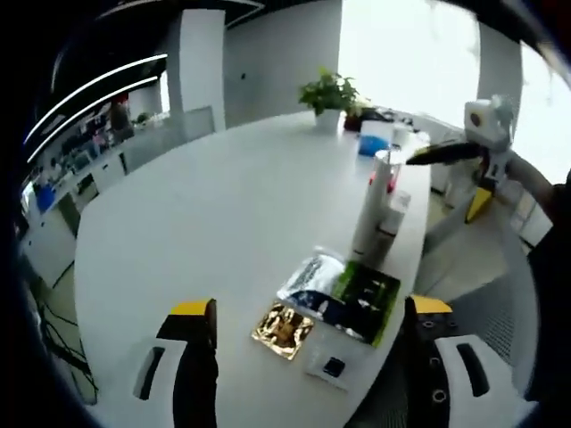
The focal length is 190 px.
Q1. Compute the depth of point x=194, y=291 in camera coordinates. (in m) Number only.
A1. 0.248

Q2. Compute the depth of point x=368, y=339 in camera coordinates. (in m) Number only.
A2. 0.201

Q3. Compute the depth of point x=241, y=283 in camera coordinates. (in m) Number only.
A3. 0.269

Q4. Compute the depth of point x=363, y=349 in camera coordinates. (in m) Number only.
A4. 0.193

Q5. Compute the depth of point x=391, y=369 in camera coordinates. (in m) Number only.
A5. 0.170

